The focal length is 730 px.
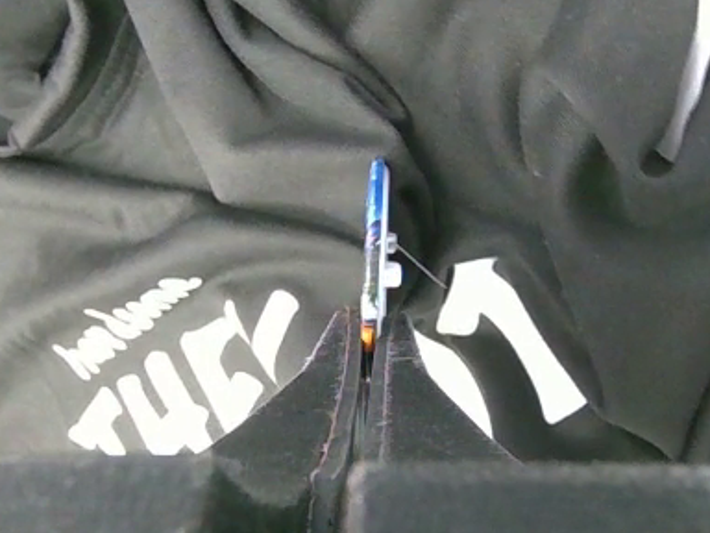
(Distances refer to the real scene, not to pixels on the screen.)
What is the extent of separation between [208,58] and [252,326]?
77 millimetres

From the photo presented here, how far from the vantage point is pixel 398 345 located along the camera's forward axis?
12.3 cm

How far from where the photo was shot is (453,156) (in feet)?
0.52

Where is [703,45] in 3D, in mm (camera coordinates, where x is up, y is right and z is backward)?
(37, 58, -115)

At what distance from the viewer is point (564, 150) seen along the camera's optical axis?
0.12m

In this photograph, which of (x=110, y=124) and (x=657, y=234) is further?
(x=110, y=124)

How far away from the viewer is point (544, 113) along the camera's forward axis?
0.12 m

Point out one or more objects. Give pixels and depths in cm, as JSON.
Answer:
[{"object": "brooch", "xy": [374, 230], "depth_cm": 13.3}, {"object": "folded cloth", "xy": [180, 63], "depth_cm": 16.7}]

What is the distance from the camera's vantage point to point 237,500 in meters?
0.04

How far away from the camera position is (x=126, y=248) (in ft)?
0.74

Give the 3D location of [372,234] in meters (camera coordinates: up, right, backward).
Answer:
(0.006, 0.003, -0.133)

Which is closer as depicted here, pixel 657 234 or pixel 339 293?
pixel 657 234

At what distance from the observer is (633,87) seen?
105mm

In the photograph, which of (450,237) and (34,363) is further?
(34,363)

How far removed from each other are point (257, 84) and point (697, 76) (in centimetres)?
9.9

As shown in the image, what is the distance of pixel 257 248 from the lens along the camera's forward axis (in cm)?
19.6

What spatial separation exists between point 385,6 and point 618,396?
3.62 inches
